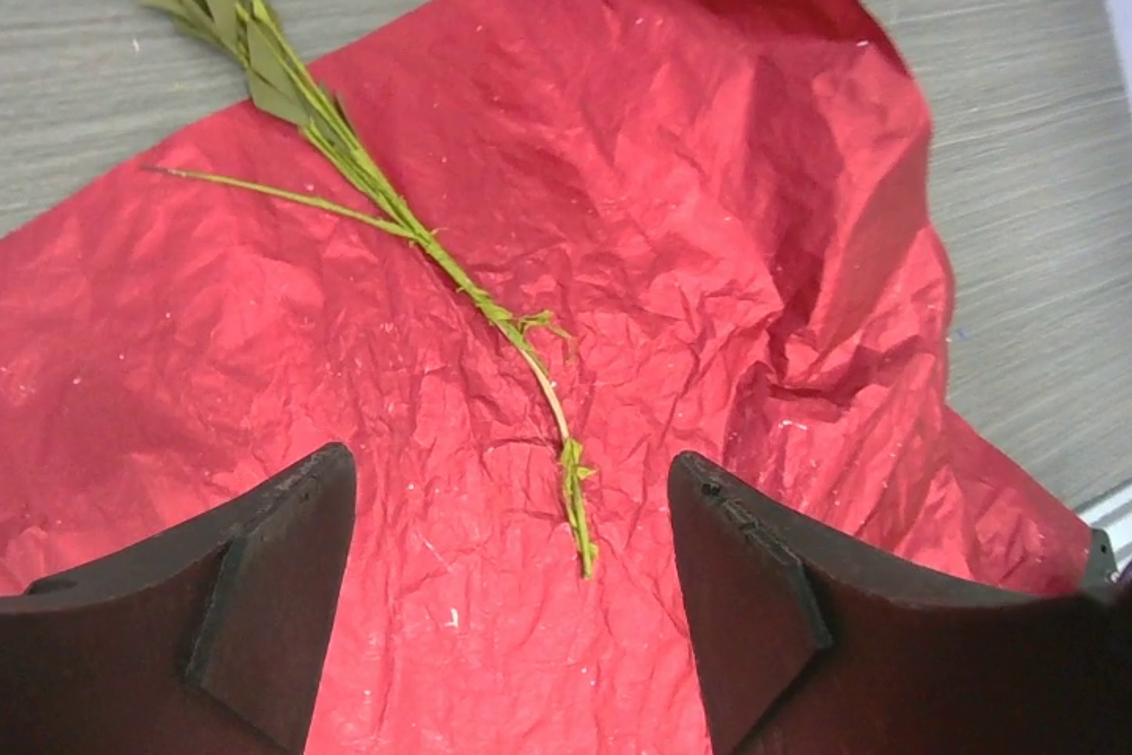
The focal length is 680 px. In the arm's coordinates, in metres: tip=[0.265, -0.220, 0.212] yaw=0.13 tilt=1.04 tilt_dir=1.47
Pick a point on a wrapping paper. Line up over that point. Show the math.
Wrapping paper: pixel (656, 153)
Where the gripper would land: (372, 463)
Gap right in the picture ≈ 0.141 m
Gap up in the picture ≈ 0.165 m
Picture right, in the arm's axes = (cos(yaw), sin(yaw)) = (cos(0.13), sin(0.13)) = (0.992, 0.130)
Picture up, in the arm's axes = (-sin(yaw), cos(yaw)) = (-0.130, 0.992)
Move = gap right * picture right + gap up * picture up = 0.141 * (0.992, 0.130) + 0.165 * (-0.130, 0.992) = (0.118, 0.182) m
Goal = tip + move = (0.265, -0.220) + (0.118, 0.182) = (0.383, -0.038) m
Distance to move = sqrt(0.118^2 + 0.182^2) = 0.217 m
Already lined up (within 0.02 m)? 0.217 >= 0.02, so no
